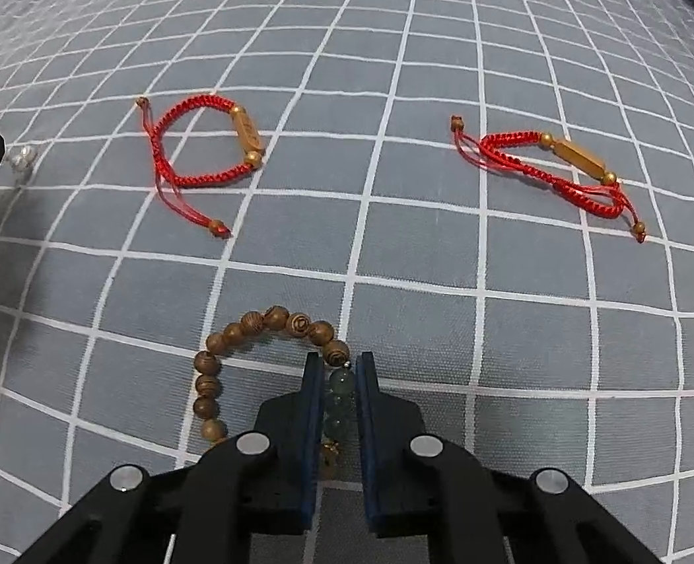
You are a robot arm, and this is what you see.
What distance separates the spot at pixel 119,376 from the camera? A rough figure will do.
13 centimetres
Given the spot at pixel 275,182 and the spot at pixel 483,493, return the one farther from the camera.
the spot at pixel 275,182
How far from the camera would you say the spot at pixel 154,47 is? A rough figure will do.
23 centimetres
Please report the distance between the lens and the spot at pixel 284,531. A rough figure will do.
6 centimetres
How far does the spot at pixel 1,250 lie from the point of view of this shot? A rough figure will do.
16 centimetres
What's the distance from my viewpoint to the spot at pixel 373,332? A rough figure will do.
14 centimetres
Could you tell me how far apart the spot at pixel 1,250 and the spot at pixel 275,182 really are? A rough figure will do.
16 centimetres
